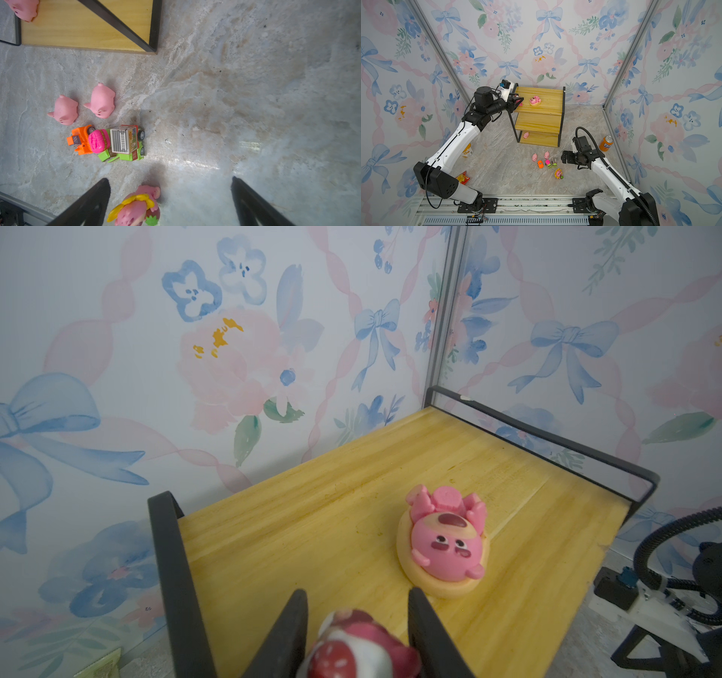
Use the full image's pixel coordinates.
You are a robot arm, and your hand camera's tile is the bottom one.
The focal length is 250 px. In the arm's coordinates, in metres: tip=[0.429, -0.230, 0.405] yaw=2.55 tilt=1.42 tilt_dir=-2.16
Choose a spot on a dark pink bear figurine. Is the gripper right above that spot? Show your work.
Dark pink bear figurine: at (359, 649)
Where the gripper would land: (354, 656)
Error right in the image ≈ 0.003 m
Error up in the image ≈ -0.020 m (as if seen from straight overhead; perspective puts the point's pixel above the landing spot)
Image right, in the arm's axes = (cos(yaw), sin(yaw)) = (cos(2.55), sin(2.55)) = (-0.830, 0.558)
Image up, in the arm's axes = (-sin(yaw), cos(yaw)) = (-0.558, -0.830)
Move = error right × image right + error up × image up = 0.003 × (-0.830, 0.558) + (-0.020) × (-0.558, -0.830) = (0.009, 0.018) m
New position = tip + move = (0.429, -0.230) + (0.009, 0.018) = (0.438, -0.212) m
Distance to move = √(0.009² + 0.018²) = 0.02012 m
Lined up (within 0.02 m)? 0.02012 ≥ 0.02, so no
